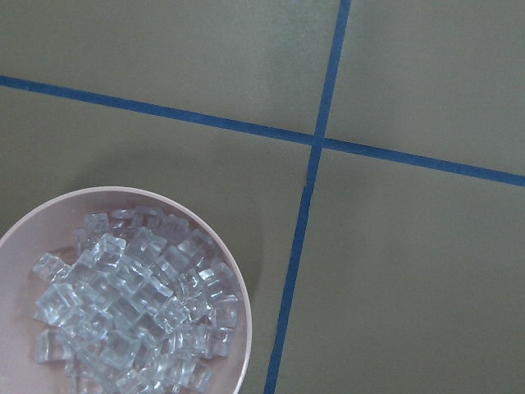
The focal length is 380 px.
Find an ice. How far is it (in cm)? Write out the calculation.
Pixel: (50, 267)
Edges: (40, 259), (62, 277)
Apparent size = sqrt((62 - 40)**2 + (277 - 259)**2) = 28 px
Physical size ~ 2.5 cm
Distance from the camera = focal length * physical size / apparent size = 380 * 2.5 / 28 = 33.9 cm
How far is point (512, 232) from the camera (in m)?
0.36
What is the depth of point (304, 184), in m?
0.36
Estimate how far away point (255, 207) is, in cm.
36.4
